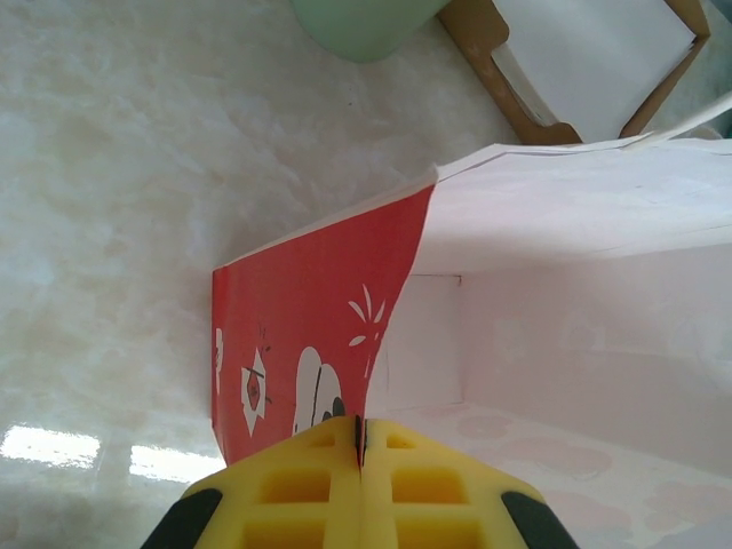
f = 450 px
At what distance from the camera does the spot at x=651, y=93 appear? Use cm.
42.2 cm
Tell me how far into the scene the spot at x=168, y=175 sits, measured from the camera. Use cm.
29.7 cm
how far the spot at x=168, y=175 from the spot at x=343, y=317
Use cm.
24.0 cm
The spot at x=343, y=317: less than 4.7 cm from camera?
no
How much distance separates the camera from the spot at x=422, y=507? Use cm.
6.1 cm
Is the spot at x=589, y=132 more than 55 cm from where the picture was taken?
no
